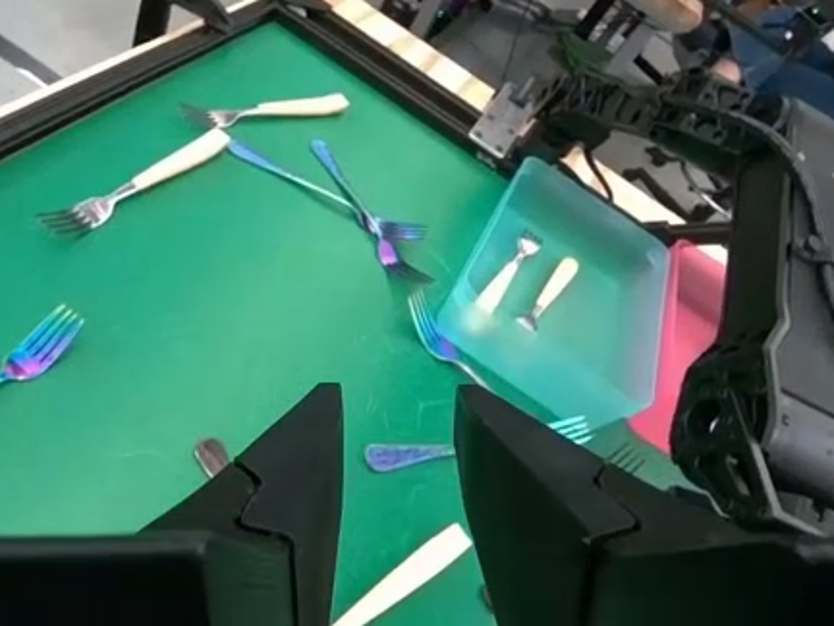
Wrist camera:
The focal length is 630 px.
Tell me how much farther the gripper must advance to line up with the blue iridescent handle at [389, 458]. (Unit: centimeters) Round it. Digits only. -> 29
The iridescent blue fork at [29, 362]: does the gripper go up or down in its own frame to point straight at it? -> down
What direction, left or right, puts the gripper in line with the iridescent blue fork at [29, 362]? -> left
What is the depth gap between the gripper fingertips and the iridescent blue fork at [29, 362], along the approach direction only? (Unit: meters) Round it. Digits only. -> 0.26
